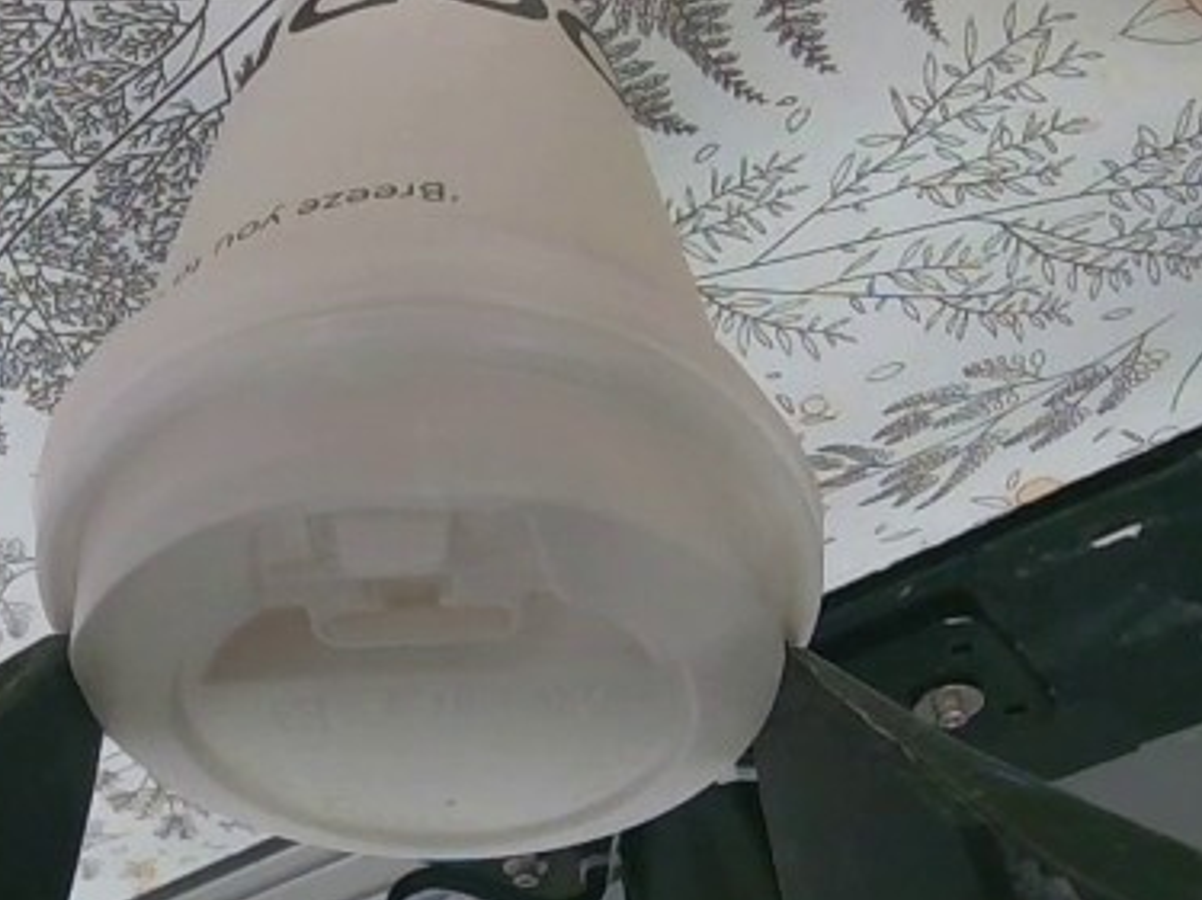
Q: Vertical direction only, in the image: which way is the round white lid seen at (434, 667) from the takeout coffee seen at (399, 286), up or down?
A: Down.
Q: To be horizontally centred in the wrist-camera photo, does the takeout coffee seen at (399, 286) need to move right or left?
A: Right.
Q: Is the round white lid seen at (434, 667) too wide to grasp if the fingers open to 18 cm? Answer yes or no.
A: No.
